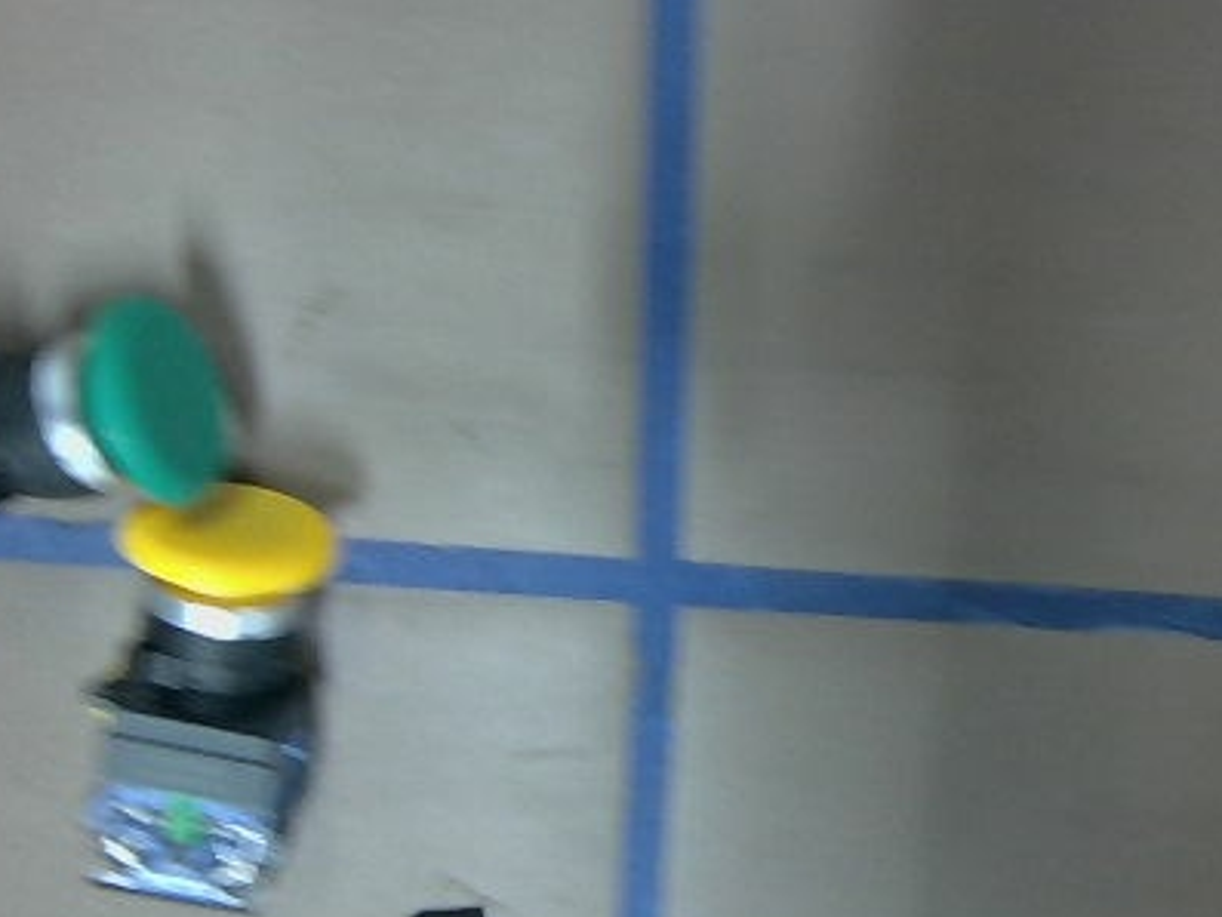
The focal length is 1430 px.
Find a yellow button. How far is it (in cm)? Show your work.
Location: (250, 546)
Edge pixels: (118, 544), (337, 544)
Apparent size = 337 - 118 = 219 px
True size ≈ 4.0 cm
Distance = focal length × true size / apparent size = 1430 × 4.0 / 219 = 26.1 cm
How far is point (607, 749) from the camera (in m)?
0.29
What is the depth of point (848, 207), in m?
0.27
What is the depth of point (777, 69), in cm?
26.7
